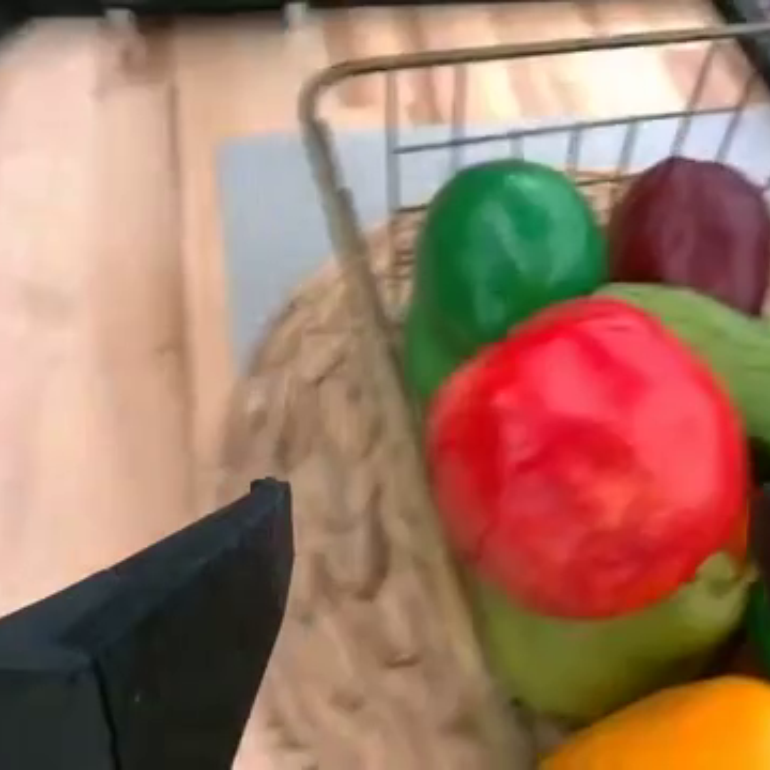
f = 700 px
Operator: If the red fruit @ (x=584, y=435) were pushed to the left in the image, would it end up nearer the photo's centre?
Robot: yes
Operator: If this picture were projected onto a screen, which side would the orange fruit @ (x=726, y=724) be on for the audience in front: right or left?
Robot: right
